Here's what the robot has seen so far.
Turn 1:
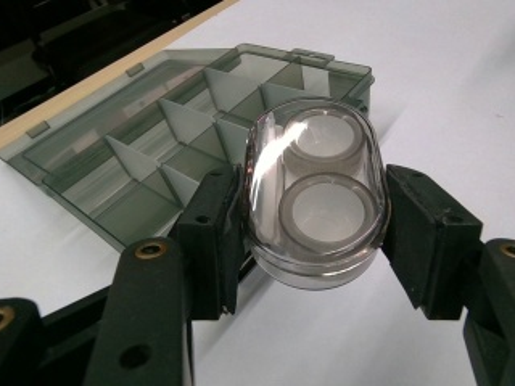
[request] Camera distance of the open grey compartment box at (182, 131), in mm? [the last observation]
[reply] 279
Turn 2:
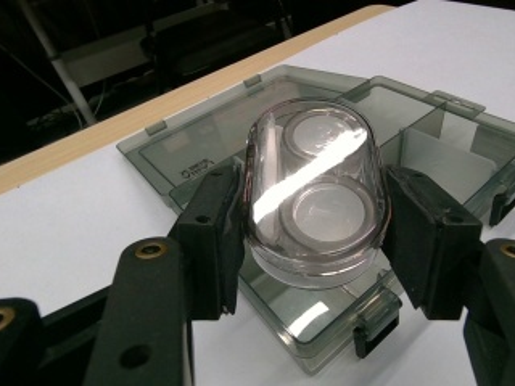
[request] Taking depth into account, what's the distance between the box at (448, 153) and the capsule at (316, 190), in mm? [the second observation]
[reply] 154
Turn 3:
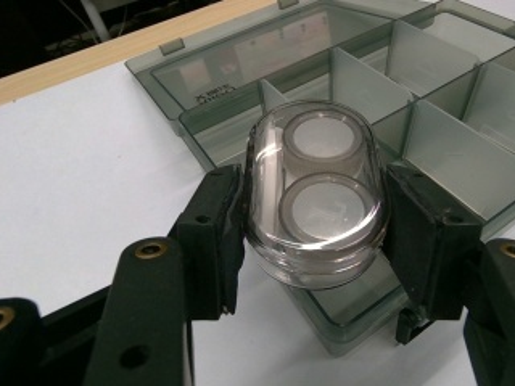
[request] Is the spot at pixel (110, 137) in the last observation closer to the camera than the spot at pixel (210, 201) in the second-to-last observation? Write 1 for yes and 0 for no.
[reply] 0
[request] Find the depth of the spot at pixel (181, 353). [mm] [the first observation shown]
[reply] 50
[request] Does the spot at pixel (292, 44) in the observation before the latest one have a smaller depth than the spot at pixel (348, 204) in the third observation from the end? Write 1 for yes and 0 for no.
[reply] 0
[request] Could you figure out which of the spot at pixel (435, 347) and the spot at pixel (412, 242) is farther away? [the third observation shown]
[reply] spot at pixel (435, 347)
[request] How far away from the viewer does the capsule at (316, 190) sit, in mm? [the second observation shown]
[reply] 87
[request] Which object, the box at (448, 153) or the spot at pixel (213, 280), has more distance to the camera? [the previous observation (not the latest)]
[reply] box at (448, 153)
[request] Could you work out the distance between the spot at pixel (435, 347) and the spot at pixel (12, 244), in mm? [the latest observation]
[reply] 212
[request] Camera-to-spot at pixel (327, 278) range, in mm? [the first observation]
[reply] 79
